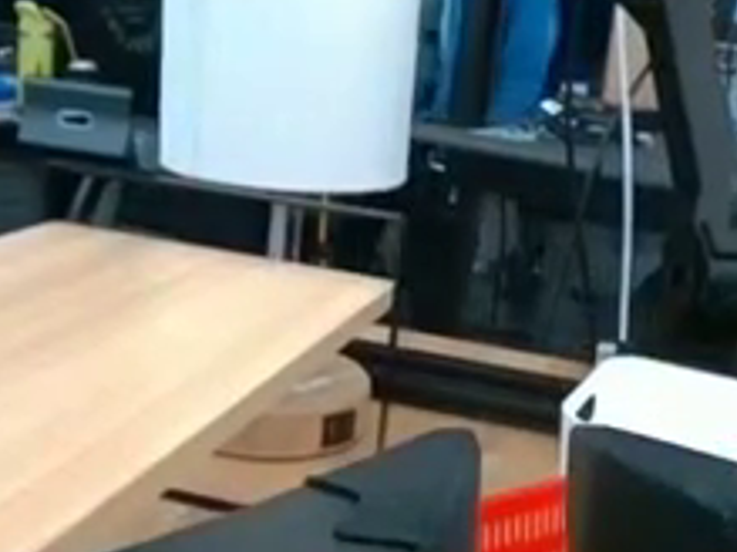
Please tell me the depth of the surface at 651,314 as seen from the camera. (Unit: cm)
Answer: 70 cm
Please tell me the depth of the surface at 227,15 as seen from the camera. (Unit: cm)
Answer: 59 cm
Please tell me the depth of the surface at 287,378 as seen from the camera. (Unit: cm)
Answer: 44 cm
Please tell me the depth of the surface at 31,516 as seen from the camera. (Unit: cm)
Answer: 30 cm
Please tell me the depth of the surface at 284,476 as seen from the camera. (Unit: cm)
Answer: 76 cm
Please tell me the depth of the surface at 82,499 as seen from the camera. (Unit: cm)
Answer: 31 cm
